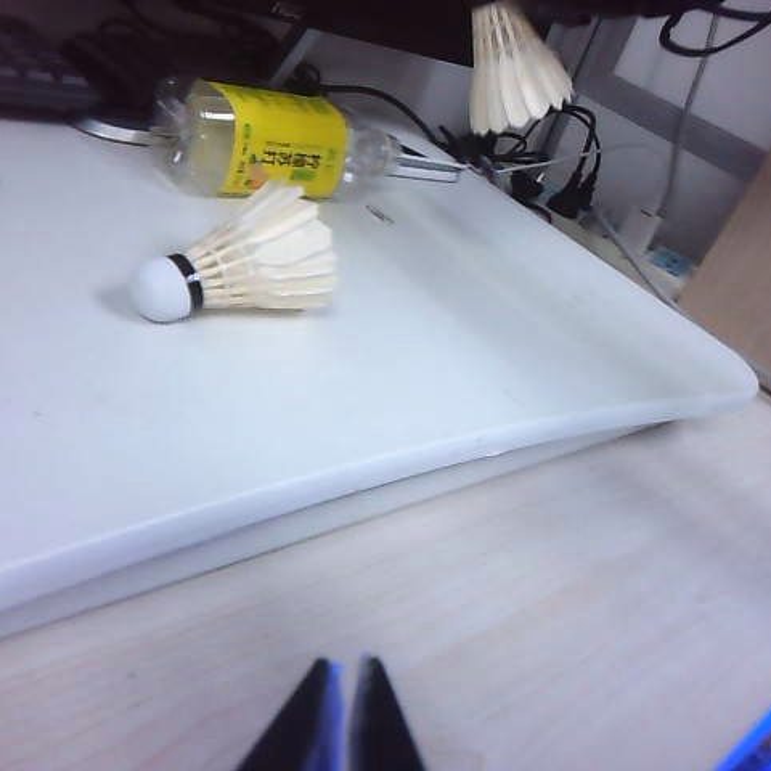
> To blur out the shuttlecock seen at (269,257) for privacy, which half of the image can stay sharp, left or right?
Right
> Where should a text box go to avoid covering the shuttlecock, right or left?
Right
